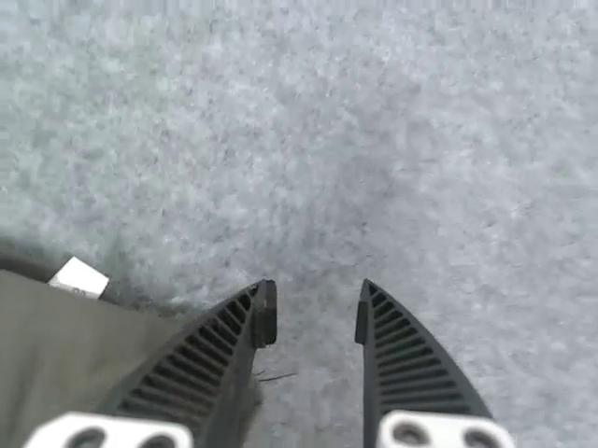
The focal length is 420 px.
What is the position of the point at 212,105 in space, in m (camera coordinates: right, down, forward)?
(-0.044, -0.055, 0.194)

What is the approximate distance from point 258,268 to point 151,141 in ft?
0.235

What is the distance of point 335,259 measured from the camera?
0.646ft

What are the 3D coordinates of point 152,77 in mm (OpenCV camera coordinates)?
(-69, -65, 188)

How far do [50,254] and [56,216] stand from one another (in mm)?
15

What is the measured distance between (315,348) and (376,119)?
120 mm

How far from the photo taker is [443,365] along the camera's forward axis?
0.092m

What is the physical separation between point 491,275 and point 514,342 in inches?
1.43

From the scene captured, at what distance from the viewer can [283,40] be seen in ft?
0.697

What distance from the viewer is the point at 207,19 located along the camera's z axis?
7.93 inches

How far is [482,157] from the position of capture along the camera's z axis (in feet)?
0.786

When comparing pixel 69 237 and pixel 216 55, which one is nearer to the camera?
pixel 69 237

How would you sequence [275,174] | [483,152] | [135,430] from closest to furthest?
1. [135,430]
2. [275,174]
3. [483,152]

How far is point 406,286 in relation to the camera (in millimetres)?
208

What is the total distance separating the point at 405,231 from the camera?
213 mm

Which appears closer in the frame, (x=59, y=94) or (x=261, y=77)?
(x=59, y=94)

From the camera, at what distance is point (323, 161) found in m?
0.206
